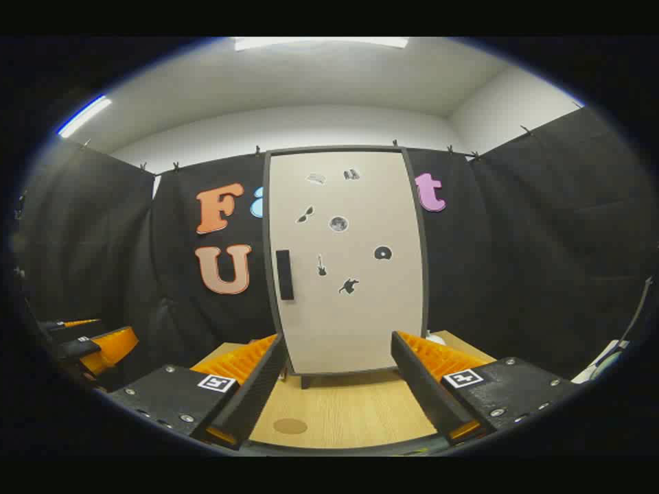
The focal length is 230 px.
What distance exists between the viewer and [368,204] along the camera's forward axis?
54.1cm

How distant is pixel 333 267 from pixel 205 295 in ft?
2.975

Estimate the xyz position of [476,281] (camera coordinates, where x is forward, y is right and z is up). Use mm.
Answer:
(1088, 887, -233)

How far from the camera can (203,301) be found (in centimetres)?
104.4

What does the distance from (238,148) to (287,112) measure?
1.897ft

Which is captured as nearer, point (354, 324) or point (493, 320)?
point (354, 324)

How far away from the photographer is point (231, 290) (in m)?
1.053

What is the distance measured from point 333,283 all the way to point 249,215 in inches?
29.62

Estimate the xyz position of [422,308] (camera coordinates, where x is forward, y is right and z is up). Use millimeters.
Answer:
(533, 253, -189)

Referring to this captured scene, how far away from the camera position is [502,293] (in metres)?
1.019

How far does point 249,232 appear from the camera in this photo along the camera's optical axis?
1.070 m

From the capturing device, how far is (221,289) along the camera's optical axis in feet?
3.443

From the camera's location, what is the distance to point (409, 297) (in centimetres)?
53.1

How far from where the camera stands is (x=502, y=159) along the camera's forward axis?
933mm

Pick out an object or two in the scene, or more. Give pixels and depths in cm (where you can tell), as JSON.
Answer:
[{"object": "dark vertical handle", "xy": [283, 274], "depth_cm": 49.9}, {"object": "coaster", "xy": [289, 426]}]

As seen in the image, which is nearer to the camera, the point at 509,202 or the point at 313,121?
the point at 509,202

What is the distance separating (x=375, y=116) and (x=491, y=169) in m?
1.171

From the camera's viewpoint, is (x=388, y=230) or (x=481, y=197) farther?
(x=481, y=197)
